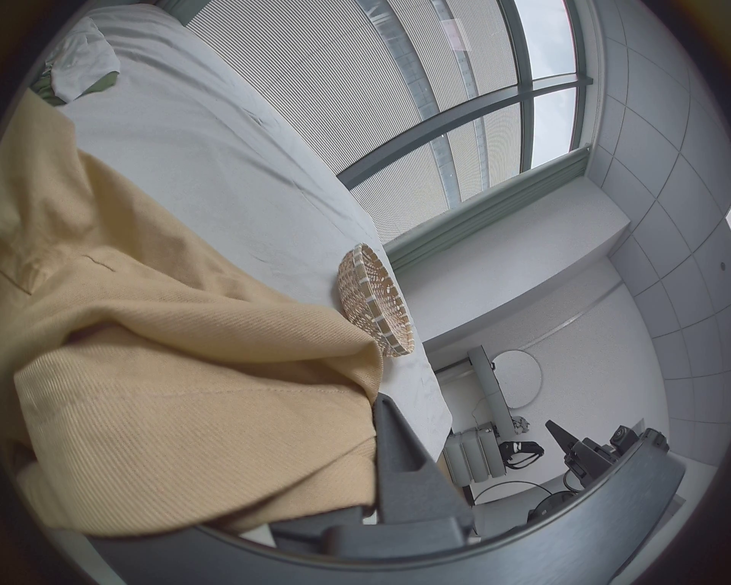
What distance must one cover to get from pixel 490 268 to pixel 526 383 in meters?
1.38

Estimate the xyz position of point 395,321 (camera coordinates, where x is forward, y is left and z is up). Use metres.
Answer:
(0.554, -0.090, -0.083)

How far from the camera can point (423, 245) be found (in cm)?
176.6

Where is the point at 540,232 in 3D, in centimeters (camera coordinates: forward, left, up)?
(148.2, -172.0, 58.2)

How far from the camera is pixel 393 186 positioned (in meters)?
1.33

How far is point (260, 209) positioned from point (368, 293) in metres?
0.24

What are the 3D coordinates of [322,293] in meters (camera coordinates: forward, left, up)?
(0.362, 0.077, -0.002)

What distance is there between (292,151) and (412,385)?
2.869 ft

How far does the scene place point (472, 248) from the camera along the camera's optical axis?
1.77 metres

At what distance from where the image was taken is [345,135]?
103.1cm

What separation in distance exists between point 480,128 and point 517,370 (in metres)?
2.36

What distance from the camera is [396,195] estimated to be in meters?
1.39

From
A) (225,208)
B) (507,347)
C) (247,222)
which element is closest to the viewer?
(225,208)

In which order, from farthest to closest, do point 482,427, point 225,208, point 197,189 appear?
1. point 482,427
2. point 225,208
3. point 197,189

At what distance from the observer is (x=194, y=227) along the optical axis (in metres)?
0.18

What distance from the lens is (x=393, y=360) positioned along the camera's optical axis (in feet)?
1.61

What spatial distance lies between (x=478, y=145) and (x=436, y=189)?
485 millimetres

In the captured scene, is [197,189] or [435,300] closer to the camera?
[197,189]

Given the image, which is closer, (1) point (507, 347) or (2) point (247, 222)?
(2) point (247, 222)

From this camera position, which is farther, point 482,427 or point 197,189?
point 482,427

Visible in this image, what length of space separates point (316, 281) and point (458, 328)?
1.68 m

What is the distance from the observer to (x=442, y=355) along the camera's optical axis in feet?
7.29

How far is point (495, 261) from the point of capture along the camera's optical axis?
5.358ft
